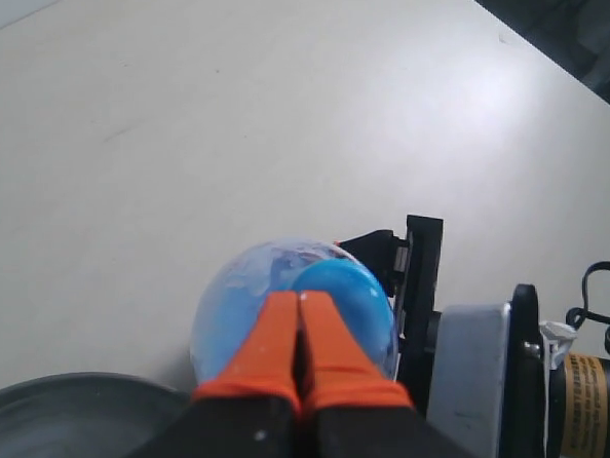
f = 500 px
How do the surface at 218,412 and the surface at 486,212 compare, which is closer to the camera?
the surface at 218,412
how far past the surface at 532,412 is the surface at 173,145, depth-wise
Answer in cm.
approx. 20.0 cm
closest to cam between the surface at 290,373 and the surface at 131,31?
the surface at 290,373
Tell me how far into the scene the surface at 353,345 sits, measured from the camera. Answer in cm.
approx. 9.4 cm
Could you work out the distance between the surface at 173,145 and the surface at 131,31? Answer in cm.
approx. 11.0 cm
